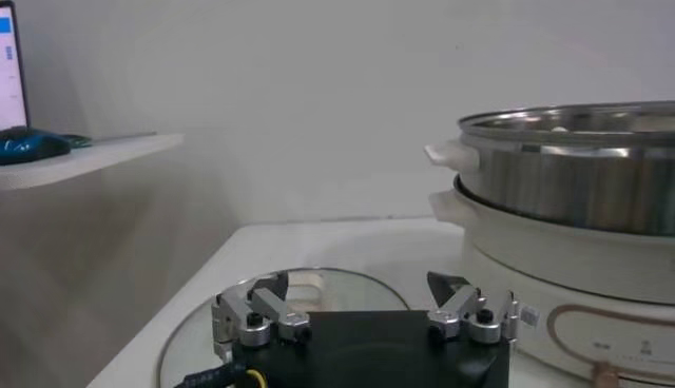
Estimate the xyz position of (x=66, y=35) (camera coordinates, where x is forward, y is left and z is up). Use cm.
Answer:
(66.8, 53.3, 31.5)

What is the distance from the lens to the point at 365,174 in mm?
709

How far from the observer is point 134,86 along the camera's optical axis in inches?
27.07

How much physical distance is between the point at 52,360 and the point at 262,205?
740mm

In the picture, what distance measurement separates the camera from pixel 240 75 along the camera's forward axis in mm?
668

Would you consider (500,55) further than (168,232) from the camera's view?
No

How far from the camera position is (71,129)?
71.9 centimetres

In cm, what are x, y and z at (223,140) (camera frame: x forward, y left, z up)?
(70.7, 24.1, 11.5)

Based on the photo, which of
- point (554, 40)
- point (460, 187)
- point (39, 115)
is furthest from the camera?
point (39, 115)

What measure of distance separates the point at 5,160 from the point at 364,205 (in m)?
0.548

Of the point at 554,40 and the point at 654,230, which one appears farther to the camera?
the point at 554,40

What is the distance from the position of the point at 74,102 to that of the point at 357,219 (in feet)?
2.067

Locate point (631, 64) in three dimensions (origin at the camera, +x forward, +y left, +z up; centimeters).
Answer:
(61.1, -51.7, 23.6)

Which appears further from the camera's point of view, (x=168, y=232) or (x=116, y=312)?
(x=116, y=312)

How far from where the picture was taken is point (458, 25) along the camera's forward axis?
2.023 feet

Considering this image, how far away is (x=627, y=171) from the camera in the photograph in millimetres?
237

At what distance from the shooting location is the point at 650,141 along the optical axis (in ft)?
0.747

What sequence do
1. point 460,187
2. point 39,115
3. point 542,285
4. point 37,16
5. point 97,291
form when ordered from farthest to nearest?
point 97,291 > point 39,115 > point 37,16 > point 460,187 > point 542,285

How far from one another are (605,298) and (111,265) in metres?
0.927

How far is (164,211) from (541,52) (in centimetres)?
81.9

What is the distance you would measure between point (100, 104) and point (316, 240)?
20.67 inches

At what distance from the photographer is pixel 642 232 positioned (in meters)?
0.241

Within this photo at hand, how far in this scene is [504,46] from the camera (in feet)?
2.036
